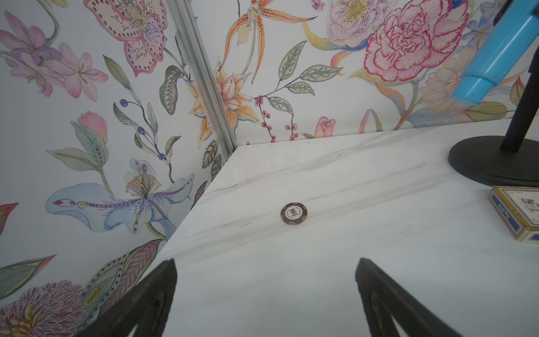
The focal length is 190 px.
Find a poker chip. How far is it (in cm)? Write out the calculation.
Location: (294, 211)
Opposite edges: (280, 213), (307, 213)
Apparent size = 307 - 280 = 27 px
Actual size: about 4.0 cm
Depth = focal length * actual size / apparent size = 190 * 4.0 / 27 = 28.1 cm
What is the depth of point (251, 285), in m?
0.219
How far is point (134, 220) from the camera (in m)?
0.340
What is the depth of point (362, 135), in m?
0.426
